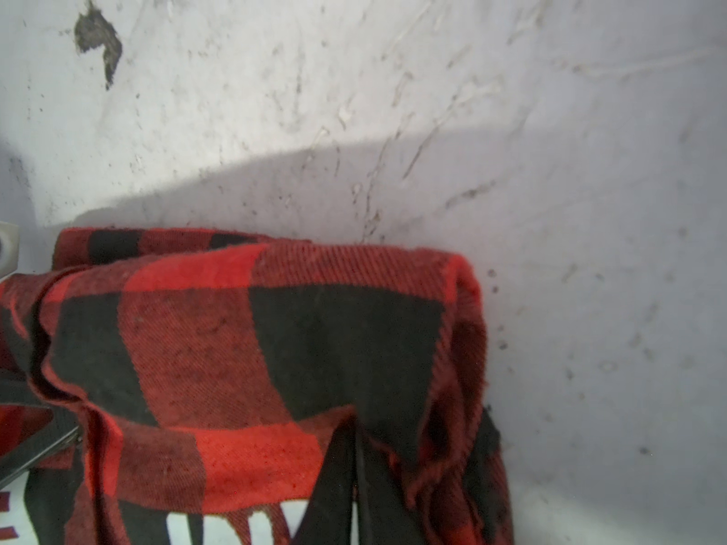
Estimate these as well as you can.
The depth of the point at (470,67) is 6.5 cm.
The depth of the point at (435,216) is 7.5 cm.
Taking depth into account, the point at (60,168) and the point at (170,93) are 9.8 cm apart.
In this photo, of the point at (60,168) and the point at (57,379), the one closer to the camera is the point at (57,379).
Comparing the point at (170,93) with the point at (446,161), the object at greater depth is the point at (170,93).
The z-distance from the camera to the point at (653,349) is 6.3 cm.
